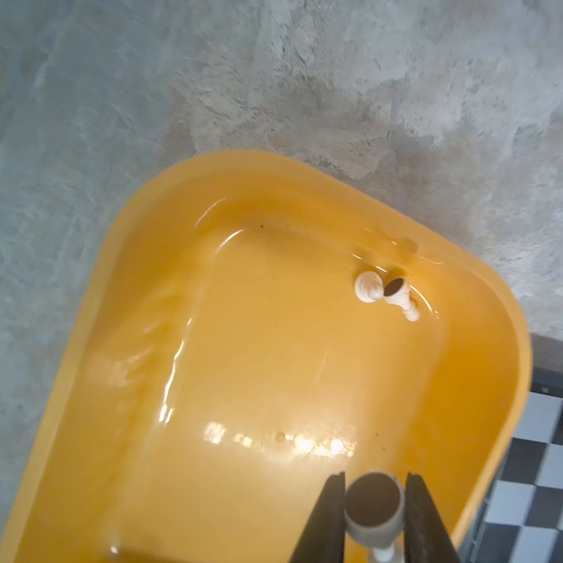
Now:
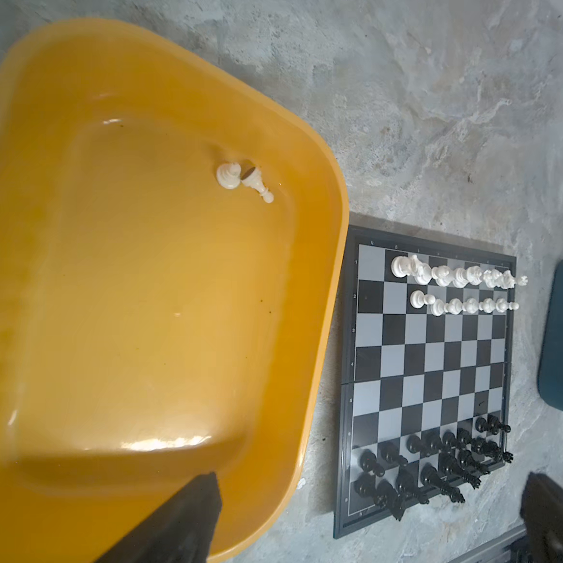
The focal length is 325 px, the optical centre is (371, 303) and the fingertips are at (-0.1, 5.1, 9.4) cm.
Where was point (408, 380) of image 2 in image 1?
out of view
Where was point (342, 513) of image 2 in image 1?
out of view
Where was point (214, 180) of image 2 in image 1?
[351, 291]
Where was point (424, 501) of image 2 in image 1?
out of view
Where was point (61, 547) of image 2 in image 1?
out of view
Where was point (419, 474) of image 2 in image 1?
out of view
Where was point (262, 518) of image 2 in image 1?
out of view
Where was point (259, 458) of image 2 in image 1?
out of view
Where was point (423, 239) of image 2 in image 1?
out of view
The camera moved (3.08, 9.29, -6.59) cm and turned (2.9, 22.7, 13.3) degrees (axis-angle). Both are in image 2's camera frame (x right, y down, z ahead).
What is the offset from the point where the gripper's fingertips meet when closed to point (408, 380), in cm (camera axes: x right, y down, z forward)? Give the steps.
Match in image 1: out of view, so can't triangulate
Estimated depth: about 31.5 cm
Right of the camera: about 3.6 cm
Down from the camera: about 6.9 cm
Offset = (right, down, depth) - fingertips = (3.6, 6.9, 31.5) - (-0.1, 5.1, 9.4) = (3.7, 1.8, 22.1) cm
Between the fingers? no
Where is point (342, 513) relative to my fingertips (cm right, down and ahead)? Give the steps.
Match in image 1: out of view, so can't triangulate
Estimated depth: about 27.8 cm
Right of the camera: about -2.5 cm
Down from the camera: about 16.7 cm
Offset = (right, down, depth) - fingertips = (-2.5, 16.7, 27.8) - (-0.1, 5.1, 9.4) = (-2.4, 11.6, 18.4) cm
Between the fingers? no
